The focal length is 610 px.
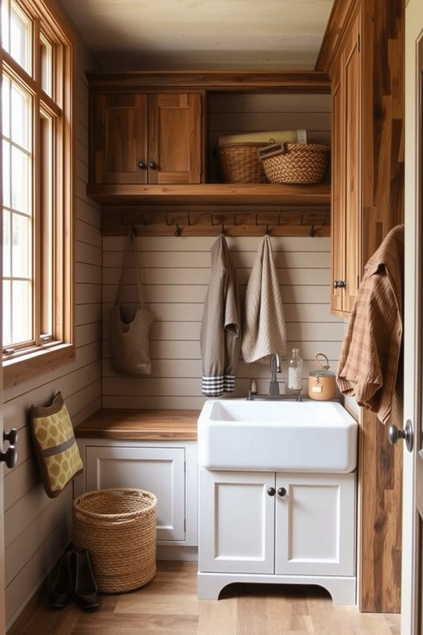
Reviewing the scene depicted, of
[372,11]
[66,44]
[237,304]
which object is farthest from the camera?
[237,304]

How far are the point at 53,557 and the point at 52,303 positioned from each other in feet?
3.54

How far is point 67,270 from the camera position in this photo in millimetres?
2641

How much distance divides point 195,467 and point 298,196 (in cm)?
135

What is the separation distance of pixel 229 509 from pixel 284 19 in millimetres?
2112

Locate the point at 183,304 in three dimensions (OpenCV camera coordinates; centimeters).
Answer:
(-15, -7, 324)

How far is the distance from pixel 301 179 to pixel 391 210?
73 centimetres

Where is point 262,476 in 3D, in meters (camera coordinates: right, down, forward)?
(0.21, 0.65, 2.52)

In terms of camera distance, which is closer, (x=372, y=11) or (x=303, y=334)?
(x=372, y=11)

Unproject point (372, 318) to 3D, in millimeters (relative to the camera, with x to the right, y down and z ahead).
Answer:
(453, 3, 1723)

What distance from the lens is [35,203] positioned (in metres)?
2.42

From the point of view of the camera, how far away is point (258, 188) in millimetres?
2893

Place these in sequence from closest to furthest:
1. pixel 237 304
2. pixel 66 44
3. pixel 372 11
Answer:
pixel 372 11, pixel 66 44, pixel 237 304

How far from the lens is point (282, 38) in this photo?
2.88m

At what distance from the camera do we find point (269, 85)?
9.79 ft

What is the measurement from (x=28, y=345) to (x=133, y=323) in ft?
2.69

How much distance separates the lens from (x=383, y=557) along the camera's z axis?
241 centimetres

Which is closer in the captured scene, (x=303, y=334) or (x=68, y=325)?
(x=68, y=325)

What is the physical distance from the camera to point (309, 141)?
316 centimetres

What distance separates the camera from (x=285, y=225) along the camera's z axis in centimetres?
318

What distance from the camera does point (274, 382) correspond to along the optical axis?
308cm

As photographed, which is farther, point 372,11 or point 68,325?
point 68,325

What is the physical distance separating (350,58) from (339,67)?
270mm
